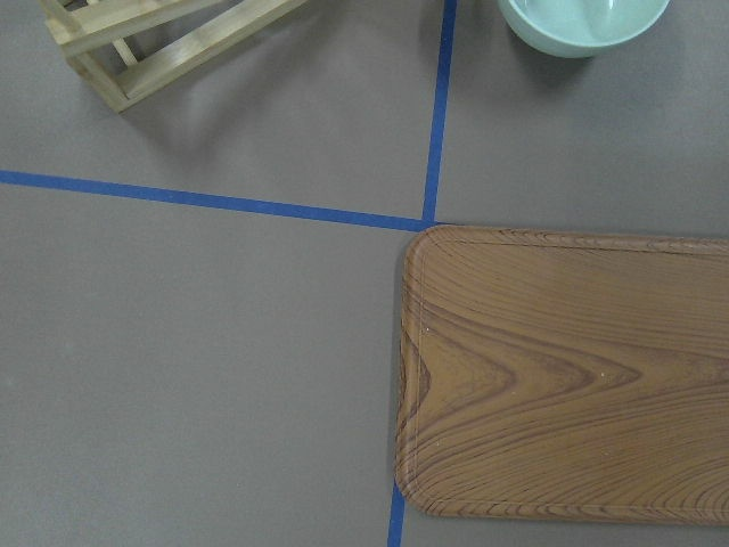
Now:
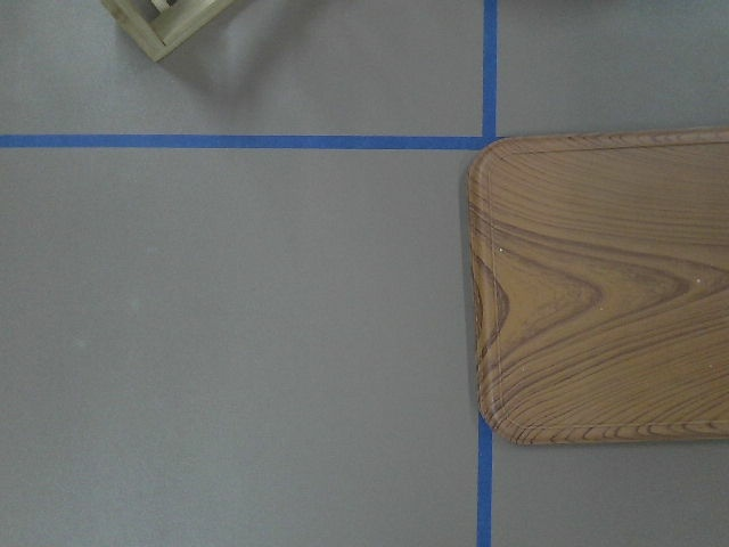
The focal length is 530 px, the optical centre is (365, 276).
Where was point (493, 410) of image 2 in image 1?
[407, 481]
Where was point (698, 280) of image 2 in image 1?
[602, 374]
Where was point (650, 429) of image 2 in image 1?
[549, 509]
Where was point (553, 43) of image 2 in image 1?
[493, 142]
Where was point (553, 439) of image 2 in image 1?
[460, 512]
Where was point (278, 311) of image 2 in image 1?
[211, 367]
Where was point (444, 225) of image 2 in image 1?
[379, 299]
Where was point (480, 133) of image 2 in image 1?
[420, 217]
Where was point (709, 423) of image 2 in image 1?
[601, 507]
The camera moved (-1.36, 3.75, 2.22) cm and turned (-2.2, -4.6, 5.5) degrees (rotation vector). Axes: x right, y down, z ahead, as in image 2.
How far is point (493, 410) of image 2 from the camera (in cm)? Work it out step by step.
Same point in image 1: (407, 481)
Lens distortion: small
Corrected for the turn = (407, 481) rotated by (2.2, 4.6, -5.5) degrees = (468, 453)
Parallax in y = 453 - 410 = 43 px
Pixels from centre = 453 - 276 = 177 px
Depth = (focal length × move down - pixels from centre × move ahead) / parallax = (530 × 3.75 - 177 × 2.22) / 43 = (1987.5 - 392.94) / 43 = 1594.56 / 43 = 37.1 cm
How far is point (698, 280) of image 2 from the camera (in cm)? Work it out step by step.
Same point in image 1: (602, 374)
Lens distortion: small
Corrected for the turn = (602, 374) rotated by (2.2, 4.6, -5.5) degrees = (661, 331)
Parallax in y = 331 - 280 = 51 px
Pixels from centre = 331 - 276 = 55 px
Depth = (focal length × move down - pixels from centre × move ahead) / parallax = (530 × 3.75 - 55 × 2.22) / 51 = (1987.5 - 122.1) / 51 = 1865.4 / 51 = 36.6 cm
